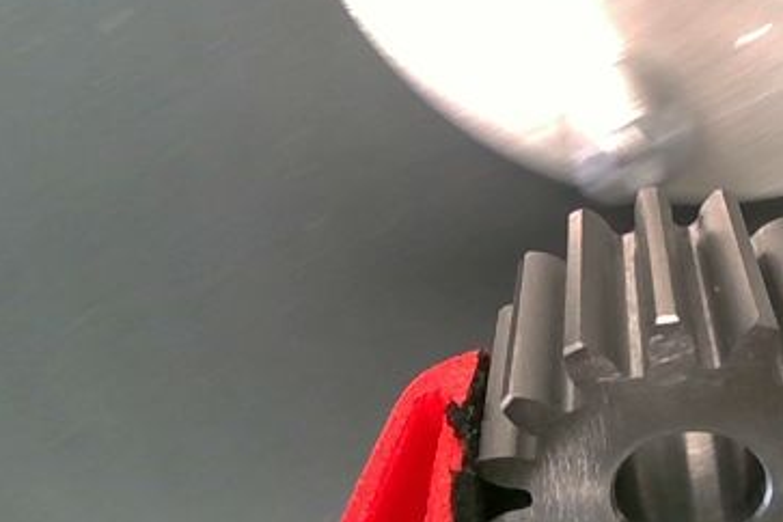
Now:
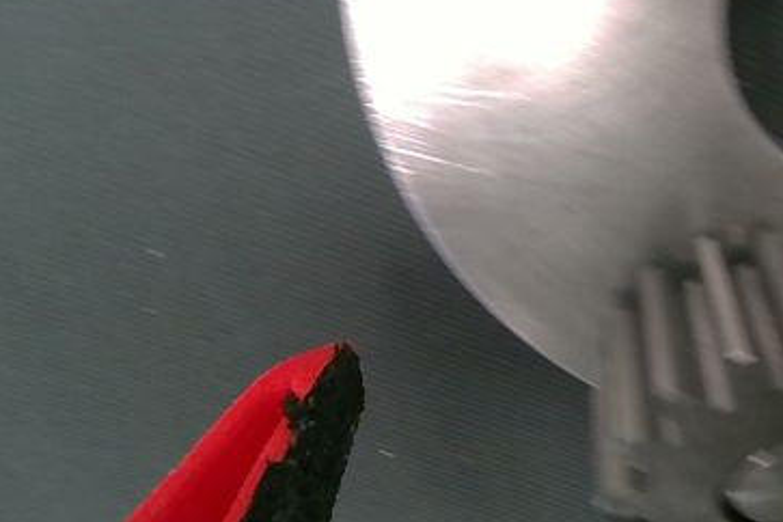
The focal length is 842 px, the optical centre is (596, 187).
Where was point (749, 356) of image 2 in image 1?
moved
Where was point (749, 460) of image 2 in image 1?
moved
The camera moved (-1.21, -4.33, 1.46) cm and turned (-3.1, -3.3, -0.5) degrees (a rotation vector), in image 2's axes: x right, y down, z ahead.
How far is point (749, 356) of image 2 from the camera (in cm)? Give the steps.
Same point in image 1: it moved, so can't triangulate
Depth ≈ 9.3 cm
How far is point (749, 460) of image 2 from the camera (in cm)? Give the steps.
Same point in image 1: it moved, so can't triangulate
Depth ≈ 9.2 cm
